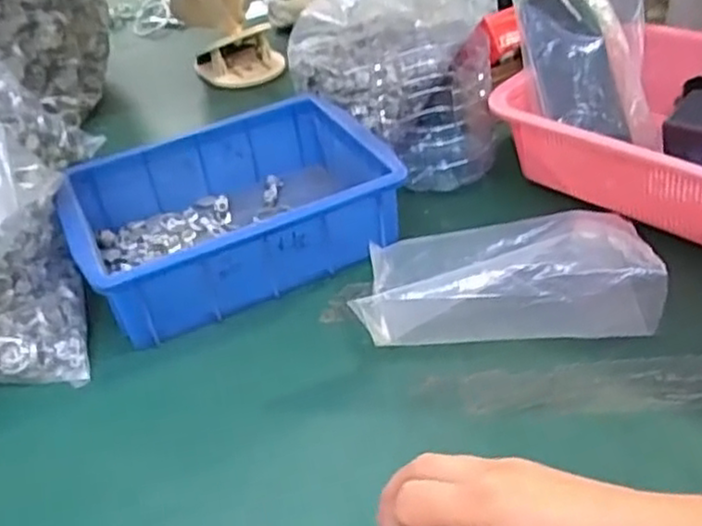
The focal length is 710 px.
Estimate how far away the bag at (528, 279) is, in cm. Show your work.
Edge pixels: (348, 301), (667, 289)
Actual size ≈ 22.2 cm
Size in pixels = sqrt((667 - 348)^2 + (301 - 289)^2) = 319 px
Depth = focal length * actual size / size in pixels = 710 * 22.2 / 319 = 49.4 cm
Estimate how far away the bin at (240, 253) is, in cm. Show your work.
Edge pixels: (80, 271), (390, 149)
Actual size ≈ 27.3 cm
Size in pixels = sqrt((390 - 80)^2 + (271 - 149)^2) = 333 px
Depth = focal length * actual size / size in pixels = 710 * 27.3 / 333 = 58.2 cm
